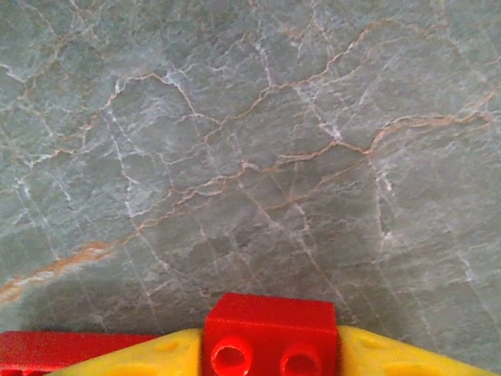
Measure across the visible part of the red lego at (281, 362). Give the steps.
Real span ≈ 3.2 cm
Edge pixels: (203, 361), (334, 363)
Span in pixels = sqrt((334 - 203)^2 + (363 - 361)^2) = 131 px
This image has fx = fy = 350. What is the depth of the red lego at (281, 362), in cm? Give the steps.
Depth = focal length * real span / span in pixels = 350 * 3.2 / 131 = 8.5 cm
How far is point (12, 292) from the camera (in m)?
0.112
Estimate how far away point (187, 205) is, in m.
0.101
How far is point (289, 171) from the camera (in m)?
0.096
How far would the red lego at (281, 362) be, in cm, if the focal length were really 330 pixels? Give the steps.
Depth = focal length * real span / span in pixels = 330 * 3.2 / 131 = 8.1 cm
